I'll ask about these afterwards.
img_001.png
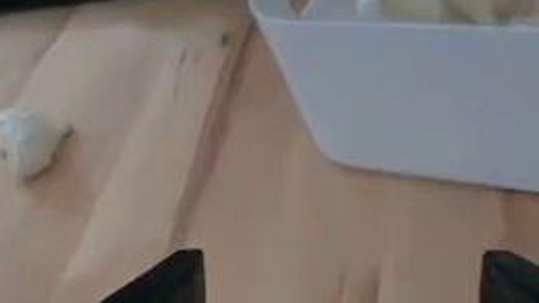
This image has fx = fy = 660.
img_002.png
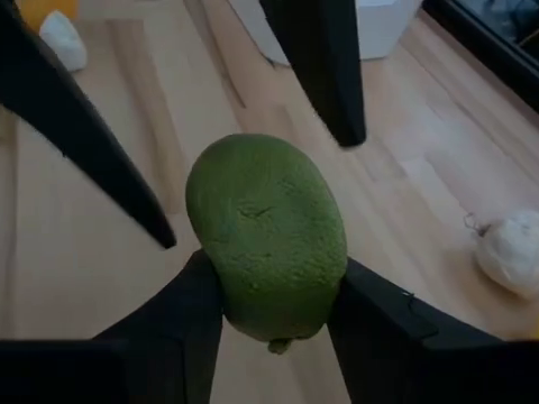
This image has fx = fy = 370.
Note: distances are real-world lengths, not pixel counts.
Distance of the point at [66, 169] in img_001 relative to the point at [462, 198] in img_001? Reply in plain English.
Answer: Just about 19.6 centimeters.
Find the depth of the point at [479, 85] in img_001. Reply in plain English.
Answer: The point at [479, 85] in img_001 sits about 22.1 centimeters away.
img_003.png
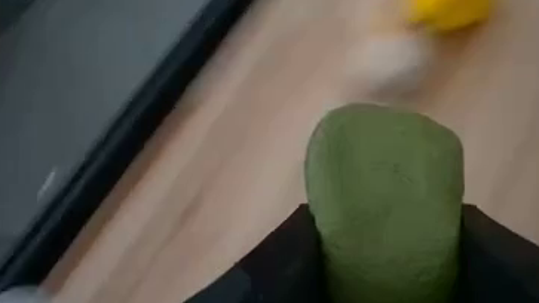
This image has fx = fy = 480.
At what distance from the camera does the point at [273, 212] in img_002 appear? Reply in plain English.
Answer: I'd estimate 9.0 centimeters.
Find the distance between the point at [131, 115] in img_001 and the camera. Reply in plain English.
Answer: 35.5 centimeters, roughly.
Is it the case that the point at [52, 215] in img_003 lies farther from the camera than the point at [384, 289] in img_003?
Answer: yes
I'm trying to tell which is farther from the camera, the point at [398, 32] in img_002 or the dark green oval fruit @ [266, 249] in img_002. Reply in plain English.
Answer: The point at [398, 32] in img_002 lies farther out.
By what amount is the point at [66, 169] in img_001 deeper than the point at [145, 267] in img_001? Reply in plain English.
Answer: 6.1 centimeters.
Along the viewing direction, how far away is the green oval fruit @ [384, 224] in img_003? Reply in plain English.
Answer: 8.7 centimeters or so.
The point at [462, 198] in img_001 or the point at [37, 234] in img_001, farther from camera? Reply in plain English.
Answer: The point at [37, 234] in img_001 is further.
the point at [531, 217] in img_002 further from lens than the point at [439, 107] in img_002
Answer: no
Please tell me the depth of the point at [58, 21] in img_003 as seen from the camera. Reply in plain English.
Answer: Roughly 215.9 centimeters from the viewpoint.
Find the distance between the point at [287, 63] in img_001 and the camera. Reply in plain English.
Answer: The depth is 25.2 centimeters.
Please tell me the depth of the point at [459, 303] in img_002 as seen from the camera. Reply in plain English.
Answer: Estimated at 19.7 centimeters.
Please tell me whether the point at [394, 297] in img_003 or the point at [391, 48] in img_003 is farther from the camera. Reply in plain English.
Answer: Looks like the point at [391, 48] in img_003.
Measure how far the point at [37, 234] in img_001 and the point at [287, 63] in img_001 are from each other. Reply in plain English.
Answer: They're about 14.6 centimeters apart.
